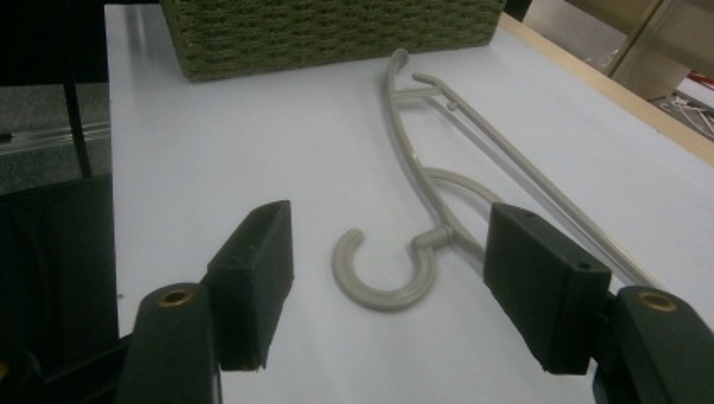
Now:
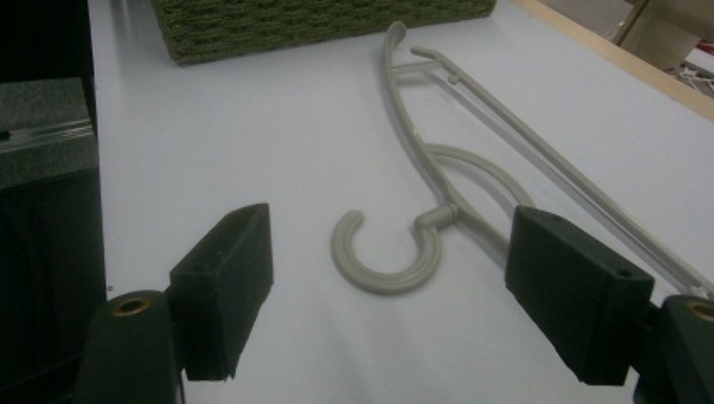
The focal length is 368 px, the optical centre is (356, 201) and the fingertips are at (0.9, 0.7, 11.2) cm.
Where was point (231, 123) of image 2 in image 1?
[240, 140]
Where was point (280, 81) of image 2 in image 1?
[287, 101]
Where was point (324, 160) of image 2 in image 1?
[327, 180]
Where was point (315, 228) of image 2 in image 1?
[317, 245]
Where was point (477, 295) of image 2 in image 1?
[468, 313]
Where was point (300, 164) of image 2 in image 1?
[304, 182]
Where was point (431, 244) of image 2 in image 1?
[427, 264]
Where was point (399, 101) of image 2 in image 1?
[400, 126]
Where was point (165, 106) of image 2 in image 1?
[177, 122]
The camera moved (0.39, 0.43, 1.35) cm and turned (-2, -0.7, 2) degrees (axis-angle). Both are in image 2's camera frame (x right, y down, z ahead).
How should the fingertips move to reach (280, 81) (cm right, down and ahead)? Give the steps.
Match in image 1: (287, 101)
Lens distortion: small
Corrected for the turn = (287, 101) rotated by (2, 0.7, -2) degrees = (287, 90)
Disparity in y = 90 - 81 = 9 px, too small to triangulate
Estimated depth ≈ 33.0 cm
Right of the camera ≈ -6.9 cm
Down from the camera ≈ -10.9 cm
Offset = (right, down, depth) - fingertips = (-6.9, -10.9, 33.0) - (0.9, 0.7, 11.2) = (-7.8, -11.6, 21.8) cm
If I closed now, would that point be between the fingertips? no
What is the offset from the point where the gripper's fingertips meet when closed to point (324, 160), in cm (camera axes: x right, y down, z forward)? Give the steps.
Match in image 1: (327, 180)
Lens distortion: small
Corrected for the turn = (327, 180) rotated by (2, 0.7, -2) degrees = (331, 168)
Disparity in y = 168 - 160 = 8 px, too small to triangulate
Estimated depth ≈ 26.9 cm
Right of the camera = (x - centre x) × depth / focal length = (324 - 356) × 26.9 / 368 = -2.3 cm
Down from the camera = (y - centre y) × depth / focal length = (160 - 201) × 26.9 / 368 = -3.0 cm
Offset = (right, down, depth) - fingertips = (-2.3, -3.0, 26.9) - (0.9, 0.7, 11.2) = (-3.2, -3.7, 15.7) cm
If I closed now, would that point be between the fingertips? no
